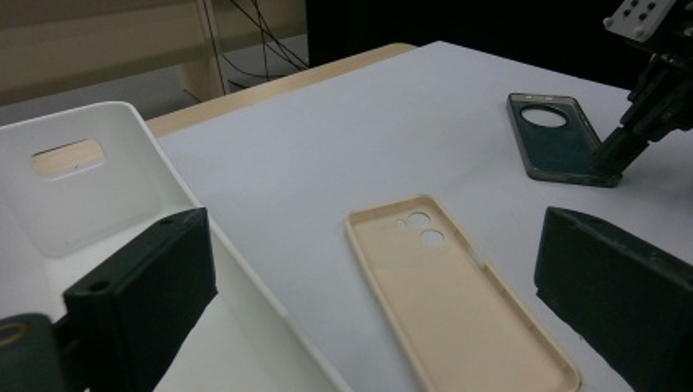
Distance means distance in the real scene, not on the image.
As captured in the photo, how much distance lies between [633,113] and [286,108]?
35.4 cm

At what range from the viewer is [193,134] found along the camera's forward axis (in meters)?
0.397

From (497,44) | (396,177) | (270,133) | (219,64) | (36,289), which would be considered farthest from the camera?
(219,64)

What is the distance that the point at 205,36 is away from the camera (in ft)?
5.172

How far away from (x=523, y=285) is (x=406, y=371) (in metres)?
0.105

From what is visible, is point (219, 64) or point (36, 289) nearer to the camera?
point (36, 289)

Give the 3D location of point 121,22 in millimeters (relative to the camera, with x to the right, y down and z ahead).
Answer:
(-869, -677, 1363)

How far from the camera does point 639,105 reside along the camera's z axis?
297 mm

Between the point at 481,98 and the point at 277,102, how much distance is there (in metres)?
0.269

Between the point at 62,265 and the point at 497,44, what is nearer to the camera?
the point at 62,265

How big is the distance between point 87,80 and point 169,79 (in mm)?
942

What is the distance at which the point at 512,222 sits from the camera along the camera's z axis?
0.942 feet

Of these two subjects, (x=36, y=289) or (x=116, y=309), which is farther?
(x=36, y=289)

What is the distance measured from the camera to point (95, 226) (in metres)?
0.269

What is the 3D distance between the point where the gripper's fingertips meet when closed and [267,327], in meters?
0.075

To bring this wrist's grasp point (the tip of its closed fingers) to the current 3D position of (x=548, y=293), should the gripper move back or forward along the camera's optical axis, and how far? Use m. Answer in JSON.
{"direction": "back", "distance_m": 0.021}

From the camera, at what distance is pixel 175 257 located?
7.5 cm

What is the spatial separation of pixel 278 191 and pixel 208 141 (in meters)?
0.126

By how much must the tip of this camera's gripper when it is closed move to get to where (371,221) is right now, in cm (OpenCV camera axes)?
(1.1, 1.3, 17.5)

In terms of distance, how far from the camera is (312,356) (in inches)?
4.32

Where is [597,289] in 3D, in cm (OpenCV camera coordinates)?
(5.5, 2.0, 7.6)

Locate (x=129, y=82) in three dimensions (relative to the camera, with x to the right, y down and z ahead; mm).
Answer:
(-1375, -727, 2243)

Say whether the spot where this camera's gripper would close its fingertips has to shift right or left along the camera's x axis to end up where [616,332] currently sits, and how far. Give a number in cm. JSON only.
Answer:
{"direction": "right", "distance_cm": 4.6}

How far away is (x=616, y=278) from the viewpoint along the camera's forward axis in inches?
2.81

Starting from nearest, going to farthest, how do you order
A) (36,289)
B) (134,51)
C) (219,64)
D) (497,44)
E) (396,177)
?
1. (36,289)
2. (396,177)
3. (497,44)
4. (134,51)
5. (219,64)

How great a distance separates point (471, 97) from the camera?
1.552 feet

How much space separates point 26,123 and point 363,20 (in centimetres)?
141.8
